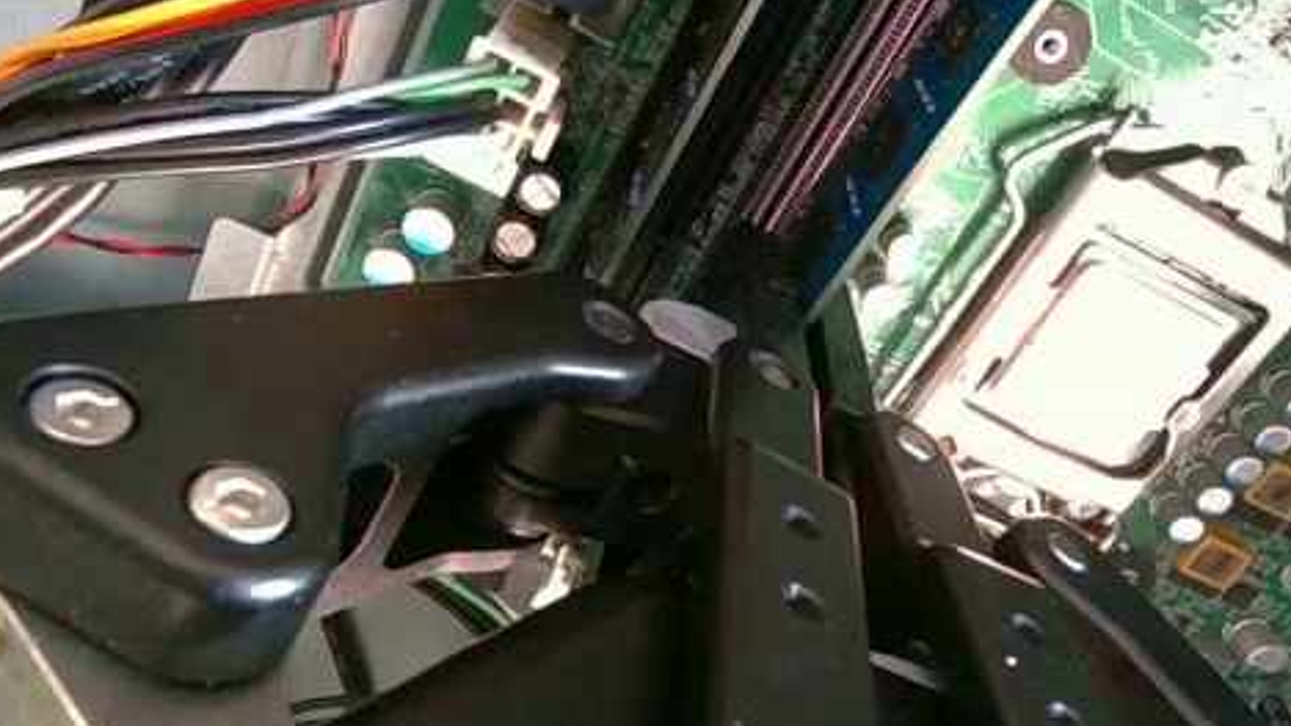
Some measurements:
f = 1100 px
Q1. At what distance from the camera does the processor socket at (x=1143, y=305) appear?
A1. 17.4 centimeters

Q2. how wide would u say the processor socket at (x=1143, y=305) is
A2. 5.5 centimeters

